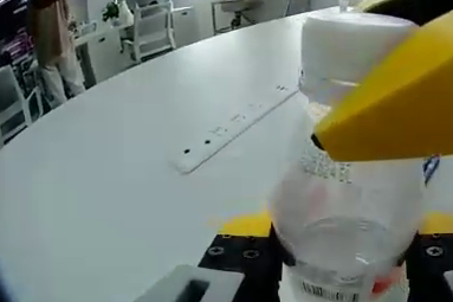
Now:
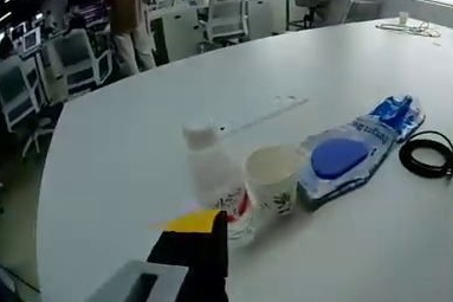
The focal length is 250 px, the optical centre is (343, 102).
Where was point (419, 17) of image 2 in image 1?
[355, 4]
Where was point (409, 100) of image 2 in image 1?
hidden
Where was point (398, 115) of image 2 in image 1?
hidden
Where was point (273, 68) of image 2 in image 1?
[236, 63]
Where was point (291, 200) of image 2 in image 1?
hidden
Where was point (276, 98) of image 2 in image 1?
[261, 93]
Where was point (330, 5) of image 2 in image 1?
[257, 7]
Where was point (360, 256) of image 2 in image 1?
out of view
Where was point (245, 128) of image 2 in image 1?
[241, 135]
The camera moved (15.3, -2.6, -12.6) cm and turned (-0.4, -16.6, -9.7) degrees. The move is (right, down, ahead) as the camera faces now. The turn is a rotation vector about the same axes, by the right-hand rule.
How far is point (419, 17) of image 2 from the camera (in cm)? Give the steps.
Same point in image 1: (355, 4)
Lens distortion: too large to triangulate
Depth ~ 241.6 cm
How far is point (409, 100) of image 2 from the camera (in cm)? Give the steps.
Same point in image 1: hidden, so can't triangulate
Depth ~ 56.6 cm
